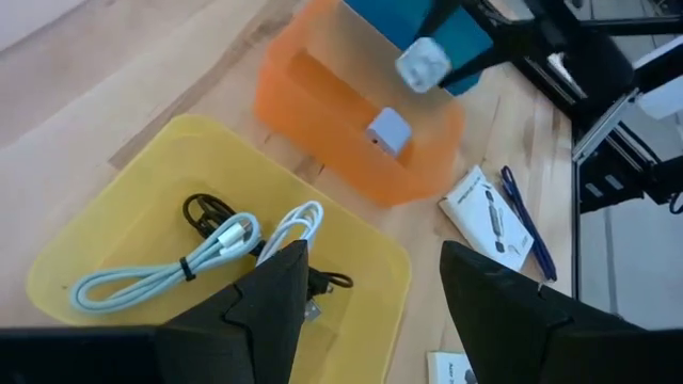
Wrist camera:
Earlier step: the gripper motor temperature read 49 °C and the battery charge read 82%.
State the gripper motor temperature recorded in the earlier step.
The gripper motor temperature was 49 °C.
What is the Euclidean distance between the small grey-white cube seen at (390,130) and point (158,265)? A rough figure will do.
241 mm
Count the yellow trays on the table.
One yellow tray.
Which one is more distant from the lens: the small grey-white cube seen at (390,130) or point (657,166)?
point (657,166)
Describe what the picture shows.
A wooden table holds a yellow tray of coiled cables and an orange bin with a small white block inside, while a black robotic gripper holds another white block over the bin and small white boxes lie nearby.
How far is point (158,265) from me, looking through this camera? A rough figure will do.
215 mm
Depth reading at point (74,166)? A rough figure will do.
225 mm
